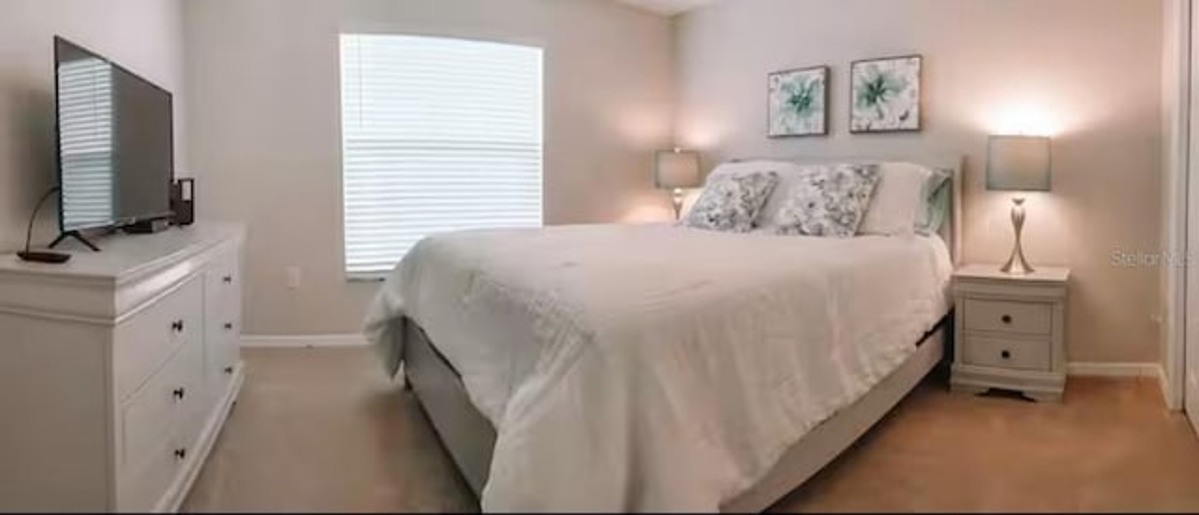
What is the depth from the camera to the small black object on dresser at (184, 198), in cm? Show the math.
Edge pixels: (182, 177), (182, 225)
Actual size parallel to the image plane ~ 21.1 cm
Size in the image = 225 - 177 = 48 px
Focal length ~ 820 px
Depth = focal length * actual size / size in the image = 820 * 21.1 / 48 = 360.5 cm
